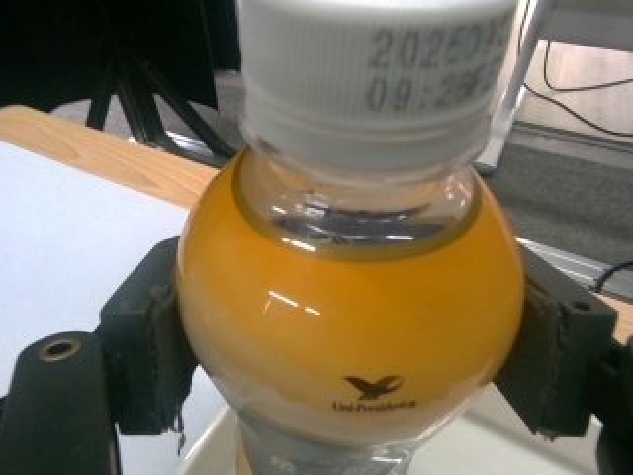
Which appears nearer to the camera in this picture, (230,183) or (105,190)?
(230,183)

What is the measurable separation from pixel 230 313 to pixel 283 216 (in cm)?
1.7

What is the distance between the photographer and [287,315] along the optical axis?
0.204ft

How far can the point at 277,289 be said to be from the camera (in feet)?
0.21

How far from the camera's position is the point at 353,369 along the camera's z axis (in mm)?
61

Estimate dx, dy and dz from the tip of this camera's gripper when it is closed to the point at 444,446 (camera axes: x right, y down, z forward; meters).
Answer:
(0.053, 0.087, 0.081)

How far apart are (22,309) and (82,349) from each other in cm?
23.4

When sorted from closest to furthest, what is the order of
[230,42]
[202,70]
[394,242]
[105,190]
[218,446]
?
[394,242]
[218,446]
[105,190]
[202,70]
[230,42]

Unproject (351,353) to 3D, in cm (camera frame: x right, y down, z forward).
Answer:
(0.5, 1.6, 6.1)

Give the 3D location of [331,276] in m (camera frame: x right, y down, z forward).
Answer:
(0.002, 0.006, 0.062)

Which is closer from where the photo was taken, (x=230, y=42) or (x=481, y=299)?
(x=481, y=299)

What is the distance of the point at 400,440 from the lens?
2.75 inches

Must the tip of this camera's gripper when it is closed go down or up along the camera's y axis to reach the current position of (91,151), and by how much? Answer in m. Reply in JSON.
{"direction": "up", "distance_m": 0.083}

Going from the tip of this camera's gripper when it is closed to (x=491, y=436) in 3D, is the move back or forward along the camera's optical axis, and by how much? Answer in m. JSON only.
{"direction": "forward", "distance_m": 0.084}

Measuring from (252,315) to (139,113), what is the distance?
58.61 inches

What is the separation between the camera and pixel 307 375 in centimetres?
6.2

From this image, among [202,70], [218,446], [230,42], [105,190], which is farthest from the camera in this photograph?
[230,42]

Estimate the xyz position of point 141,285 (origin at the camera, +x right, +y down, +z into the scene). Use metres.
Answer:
(-0.031, 0.009, 0.075)

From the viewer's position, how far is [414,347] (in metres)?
0.06

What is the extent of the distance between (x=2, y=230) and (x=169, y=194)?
0.383ft

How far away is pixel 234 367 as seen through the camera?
67 millimetres

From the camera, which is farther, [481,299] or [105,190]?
[105,190]

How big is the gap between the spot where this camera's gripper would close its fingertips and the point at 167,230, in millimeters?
207

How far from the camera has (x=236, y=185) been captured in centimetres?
7.2

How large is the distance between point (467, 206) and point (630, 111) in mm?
1821

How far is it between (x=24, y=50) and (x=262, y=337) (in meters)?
1.39

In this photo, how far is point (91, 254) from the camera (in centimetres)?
27.6
